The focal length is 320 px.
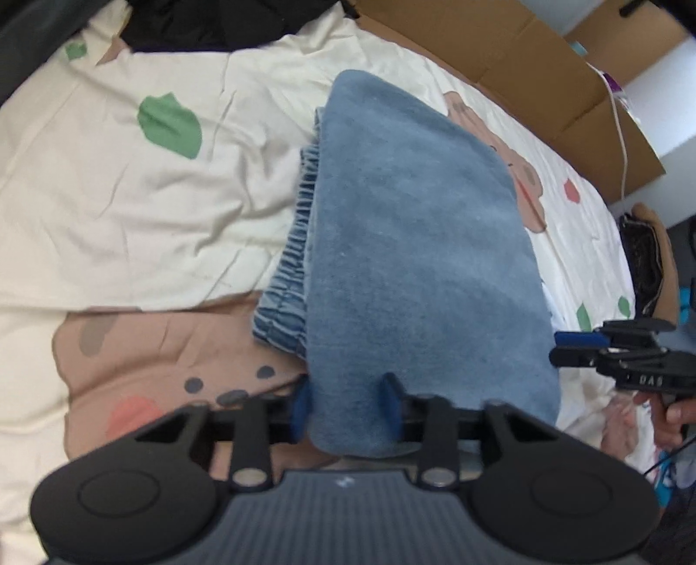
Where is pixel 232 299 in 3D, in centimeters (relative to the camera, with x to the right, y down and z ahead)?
(-7.2, -1.0, 20.1)

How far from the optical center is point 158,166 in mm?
190

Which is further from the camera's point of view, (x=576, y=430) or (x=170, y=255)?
(x=576, y=430)

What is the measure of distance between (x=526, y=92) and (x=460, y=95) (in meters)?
0.242

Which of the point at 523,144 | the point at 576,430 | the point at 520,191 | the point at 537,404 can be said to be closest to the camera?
the point at 537,404

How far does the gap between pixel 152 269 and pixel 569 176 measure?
0.707m

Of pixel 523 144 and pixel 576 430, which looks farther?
pixel 523 144

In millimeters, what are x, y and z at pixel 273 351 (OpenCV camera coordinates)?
(-44, 23, 200)

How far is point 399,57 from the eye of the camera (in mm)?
373

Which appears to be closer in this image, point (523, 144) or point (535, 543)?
point (535, 543)

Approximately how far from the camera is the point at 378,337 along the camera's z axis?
162mm

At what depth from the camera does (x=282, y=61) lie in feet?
0.857

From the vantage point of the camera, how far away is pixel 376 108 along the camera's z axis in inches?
8.60

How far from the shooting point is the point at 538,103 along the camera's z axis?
0.474 m

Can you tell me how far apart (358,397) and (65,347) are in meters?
0.181

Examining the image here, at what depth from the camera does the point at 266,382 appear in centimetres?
19.1

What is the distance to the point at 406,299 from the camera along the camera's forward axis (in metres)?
0.181

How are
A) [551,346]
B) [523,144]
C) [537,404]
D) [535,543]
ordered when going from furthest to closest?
[523,144], [551,346], [537,404], [535,543]

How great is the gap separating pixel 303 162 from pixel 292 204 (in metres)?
0.035

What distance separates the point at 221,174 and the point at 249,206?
0.033 m

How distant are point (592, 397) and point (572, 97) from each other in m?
0.565

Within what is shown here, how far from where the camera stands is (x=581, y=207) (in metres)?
0.484

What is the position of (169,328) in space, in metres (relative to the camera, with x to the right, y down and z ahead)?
(-0.106, 0.009, 0.178)
